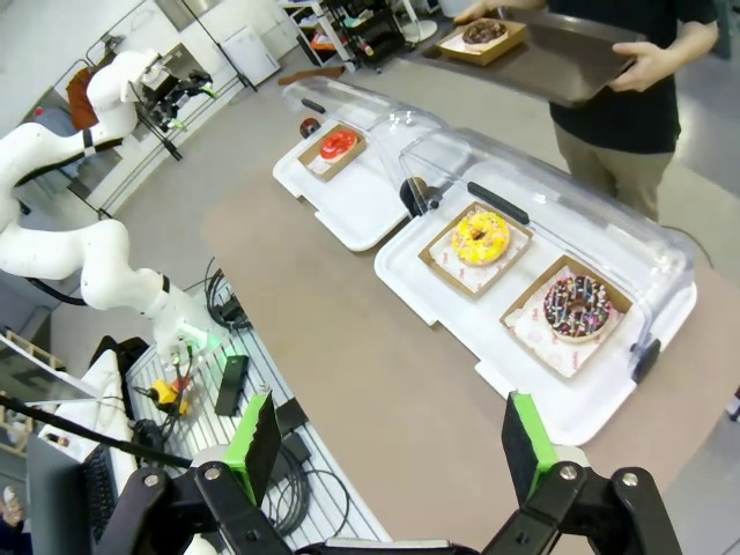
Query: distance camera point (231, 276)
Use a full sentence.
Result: The depth of point (231, 276) is 918 millimetres.
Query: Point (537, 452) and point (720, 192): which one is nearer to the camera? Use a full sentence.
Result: For point (537, 452) versus point (720, 192), closer to the camera is point (537, 452).
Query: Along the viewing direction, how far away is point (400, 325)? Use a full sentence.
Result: Relative to the camera, point (400, 325) sits at a depth of 666 millimetres.
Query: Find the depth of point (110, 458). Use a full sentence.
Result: The camera sees point (110, 458) at a depth of 914 millimetres.
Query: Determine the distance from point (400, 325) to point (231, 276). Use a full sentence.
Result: The vector from point (400, 325) to point (231, 276) has a length of 450 millimetres.
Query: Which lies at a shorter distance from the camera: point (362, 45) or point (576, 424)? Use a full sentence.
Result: In the depth comparison of point (362, 45) and point (576, 424), the closer one is point (576, 424).
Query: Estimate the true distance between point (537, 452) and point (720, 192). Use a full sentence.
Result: Point (537, 452) and point (720, 192) are 1957 millimetres apart.
